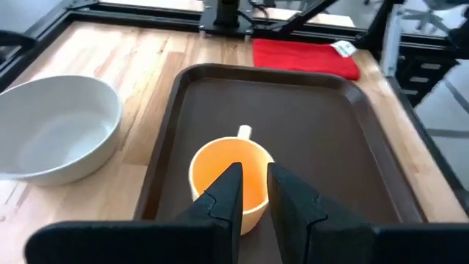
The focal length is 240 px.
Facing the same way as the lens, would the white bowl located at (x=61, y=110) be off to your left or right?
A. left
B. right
A. left
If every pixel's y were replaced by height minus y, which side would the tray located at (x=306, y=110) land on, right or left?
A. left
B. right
B. right
